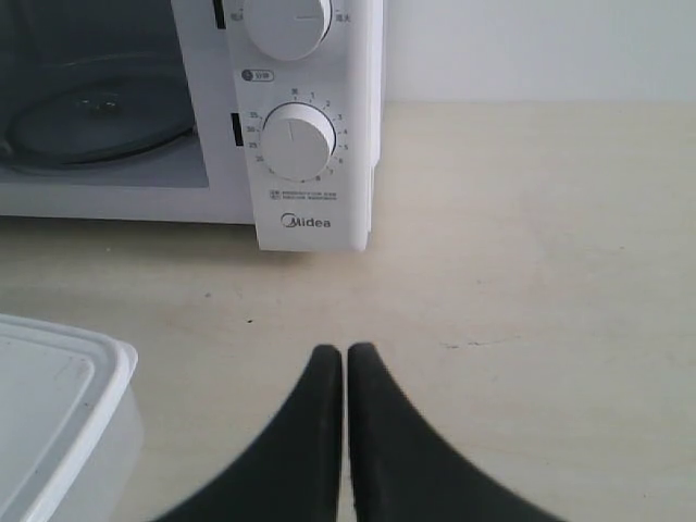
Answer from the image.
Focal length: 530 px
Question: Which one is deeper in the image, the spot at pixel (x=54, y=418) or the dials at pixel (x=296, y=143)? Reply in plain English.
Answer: The more distant is the dials.

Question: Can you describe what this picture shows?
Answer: A dark two-fingered gripper points over a pale, lightly marked surface, with a white Midea microwave at the upper left and a white box-like object at the lower left.

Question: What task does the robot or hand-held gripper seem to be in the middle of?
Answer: It seems to be working near a microwave, perhaps about to use it, though the exact task isn't clear.

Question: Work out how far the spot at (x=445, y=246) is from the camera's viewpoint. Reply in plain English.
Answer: Roughly 42 centimetres from the viewpoint.

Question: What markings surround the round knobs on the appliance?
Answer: Small numbers and tick marks

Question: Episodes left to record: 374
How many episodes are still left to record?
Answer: 374 episodes

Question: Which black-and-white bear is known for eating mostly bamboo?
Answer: The giant panda

